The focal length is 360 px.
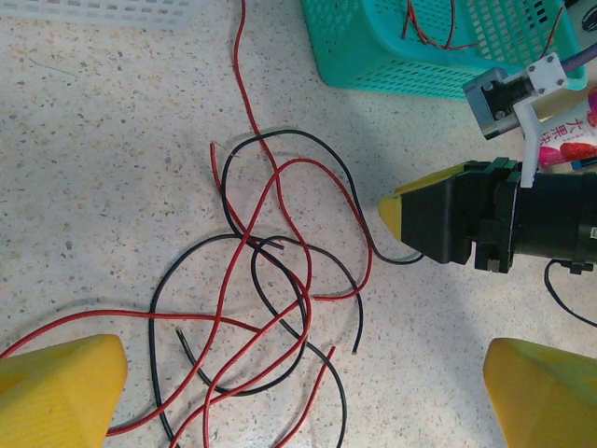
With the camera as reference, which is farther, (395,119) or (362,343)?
(395,119)

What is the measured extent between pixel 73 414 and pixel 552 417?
96 mm

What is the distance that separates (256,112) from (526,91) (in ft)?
0.641

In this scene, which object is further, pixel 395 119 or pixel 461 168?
pixel 395 119

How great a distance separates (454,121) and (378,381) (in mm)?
323

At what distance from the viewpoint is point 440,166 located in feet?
1.365

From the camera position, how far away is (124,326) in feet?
0.731

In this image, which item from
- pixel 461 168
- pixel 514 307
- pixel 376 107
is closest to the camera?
pixel 461 168

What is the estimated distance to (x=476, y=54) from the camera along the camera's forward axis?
0.497 m

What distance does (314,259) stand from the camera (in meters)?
0.304

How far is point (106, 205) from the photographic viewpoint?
0.763 feet

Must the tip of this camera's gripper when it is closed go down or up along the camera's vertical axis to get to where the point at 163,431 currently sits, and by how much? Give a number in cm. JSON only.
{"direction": "down", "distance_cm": 9.3}

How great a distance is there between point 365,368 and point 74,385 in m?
0.266

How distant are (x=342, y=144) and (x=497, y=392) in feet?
0.935

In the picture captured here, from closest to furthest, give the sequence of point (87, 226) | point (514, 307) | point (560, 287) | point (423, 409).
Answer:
point (87, 226)
point (423, 409)
point (514, 307)
point (560, 287)

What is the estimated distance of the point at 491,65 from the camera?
30.9 cm

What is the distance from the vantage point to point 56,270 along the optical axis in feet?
0.694

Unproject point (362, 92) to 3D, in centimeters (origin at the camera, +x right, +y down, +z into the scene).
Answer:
(6.7, -13.6, 37.8)

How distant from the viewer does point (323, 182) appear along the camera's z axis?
0.325m

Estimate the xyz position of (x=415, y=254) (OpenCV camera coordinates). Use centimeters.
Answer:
(11.7, 3.1, 36.3)

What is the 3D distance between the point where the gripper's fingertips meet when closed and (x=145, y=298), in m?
0.172

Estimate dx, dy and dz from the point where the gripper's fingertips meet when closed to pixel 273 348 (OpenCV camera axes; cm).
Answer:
(-1.9, 5.8, 17.5)

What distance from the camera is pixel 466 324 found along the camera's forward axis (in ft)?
1.242

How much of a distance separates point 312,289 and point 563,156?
0.444m

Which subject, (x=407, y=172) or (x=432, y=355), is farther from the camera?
(x=407, y=172)

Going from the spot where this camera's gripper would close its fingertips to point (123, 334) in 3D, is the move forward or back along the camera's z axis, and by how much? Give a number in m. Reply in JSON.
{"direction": "forward", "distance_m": 0.128}

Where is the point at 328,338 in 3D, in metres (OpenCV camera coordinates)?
(0.025, 0.093, 0.293)
